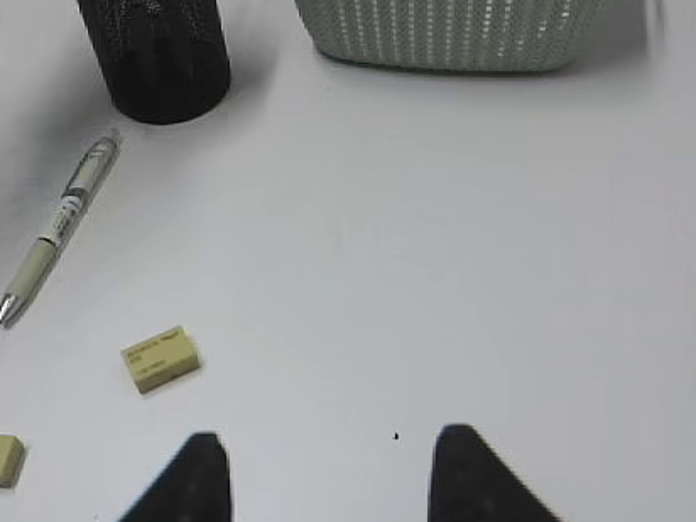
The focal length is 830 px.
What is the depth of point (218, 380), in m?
0.386
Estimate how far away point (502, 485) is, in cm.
9.9
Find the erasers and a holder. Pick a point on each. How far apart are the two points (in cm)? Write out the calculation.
Erasers: pixel (159, 360), depth ≈ 38.3 cm
Holder: pixel (142, 36), depth ≈ 45.1 cm
Difference in the image plane ≈ 17.4 cm
Depth difference = 45.1 - 38.3 = 6.8 cm
Straight-line distance = √(difference in the image plane² + depth difference²) = √(17.4² + 6.8²) = 18.7 cm
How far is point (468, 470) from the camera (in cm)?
10.3
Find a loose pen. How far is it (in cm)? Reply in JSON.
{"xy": [58, 228], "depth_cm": 43.9}
